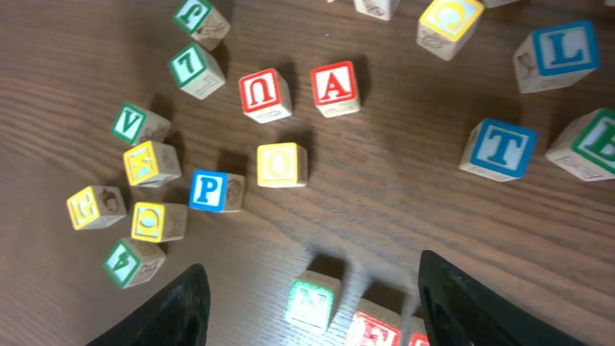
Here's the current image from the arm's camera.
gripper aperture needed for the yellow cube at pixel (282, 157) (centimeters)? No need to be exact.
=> 4 centimeters wide.
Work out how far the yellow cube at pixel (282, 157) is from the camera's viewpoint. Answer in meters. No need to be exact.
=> I'd say 0.22 meters.
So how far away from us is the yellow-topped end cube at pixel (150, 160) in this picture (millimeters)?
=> Roughly 255 millimeters.
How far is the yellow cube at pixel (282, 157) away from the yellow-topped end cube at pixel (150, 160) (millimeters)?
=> 115 millimeters or so.
